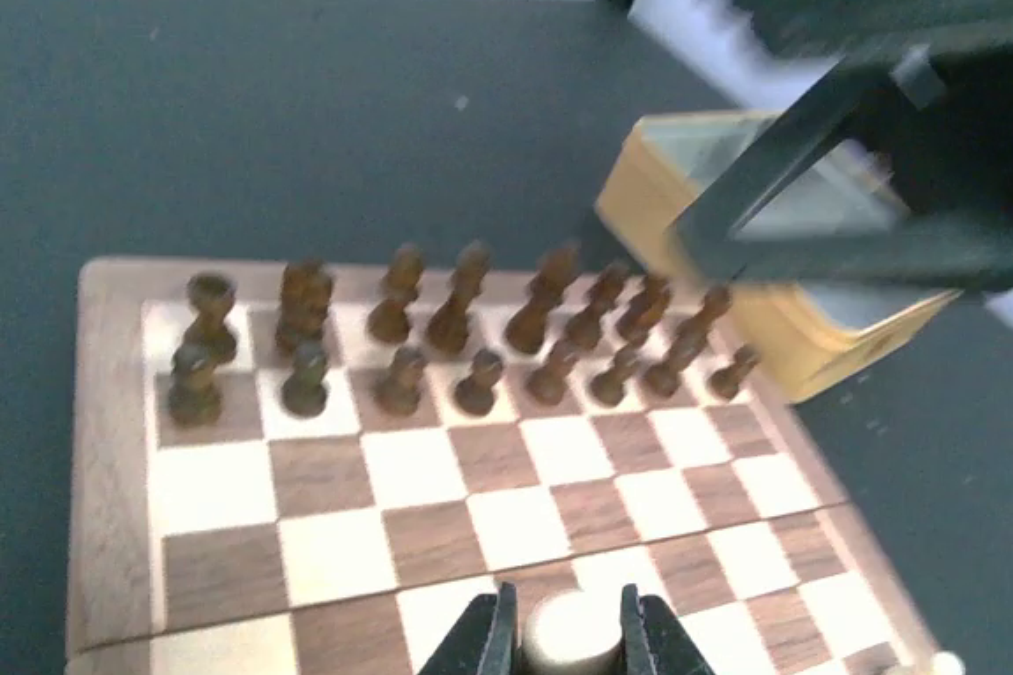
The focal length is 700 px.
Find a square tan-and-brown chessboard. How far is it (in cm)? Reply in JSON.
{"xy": [275, 564], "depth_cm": 20.0}
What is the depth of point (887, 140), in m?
0.160
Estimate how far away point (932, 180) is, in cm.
15.2
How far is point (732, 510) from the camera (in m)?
0.281
